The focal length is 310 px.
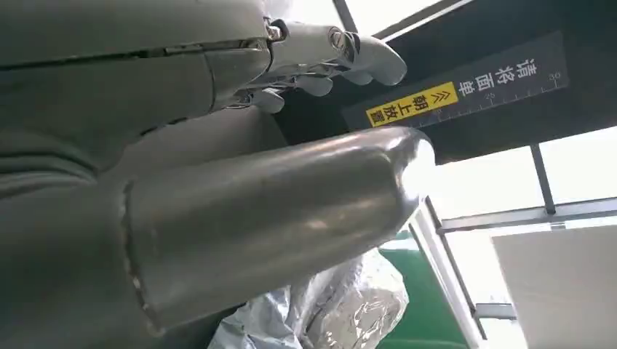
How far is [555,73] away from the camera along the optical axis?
0.715ft

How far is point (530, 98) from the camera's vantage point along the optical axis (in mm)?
231

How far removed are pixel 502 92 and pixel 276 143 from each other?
0.697 feet

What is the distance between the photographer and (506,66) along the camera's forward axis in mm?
227

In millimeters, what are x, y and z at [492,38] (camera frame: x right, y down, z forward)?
(128, -99, 222)

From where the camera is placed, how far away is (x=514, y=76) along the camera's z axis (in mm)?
228

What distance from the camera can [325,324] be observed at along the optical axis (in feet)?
1.12

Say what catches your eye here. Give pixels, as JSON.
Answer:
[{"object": "parcel", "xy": [342, 305]}]

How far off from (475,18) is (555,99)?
0.08 meters

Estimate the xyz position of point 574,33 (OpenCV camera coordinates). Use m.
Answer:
(0.171, -0.094, 0.203)

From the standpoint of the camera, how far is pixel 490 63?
0.23m

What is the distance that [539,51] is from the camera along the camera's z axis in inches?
8.46

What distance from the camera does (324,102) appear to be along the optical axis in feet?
0.99
